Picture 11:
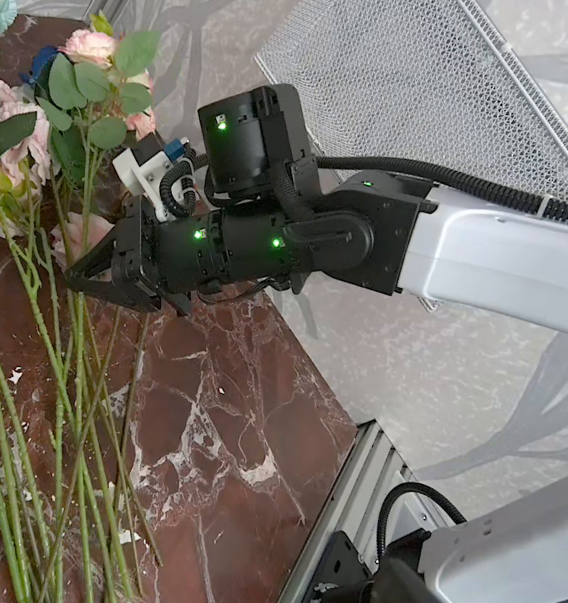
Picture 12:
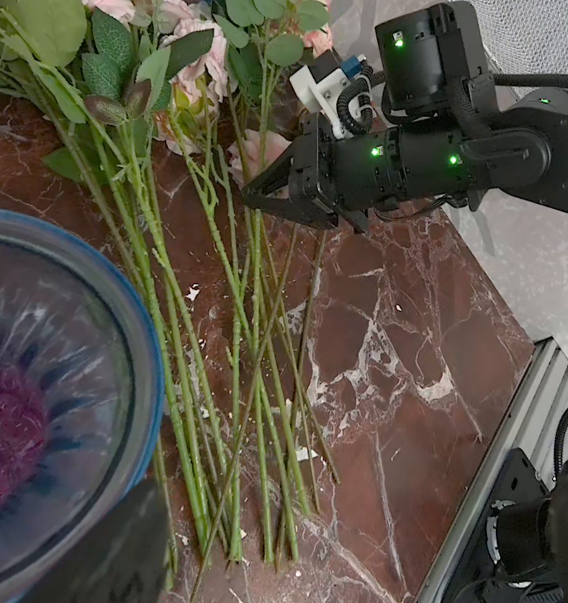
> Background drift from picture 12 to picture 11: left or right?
left
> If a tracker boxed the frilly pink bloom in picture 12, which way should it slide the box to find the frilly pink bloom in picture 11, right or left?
left
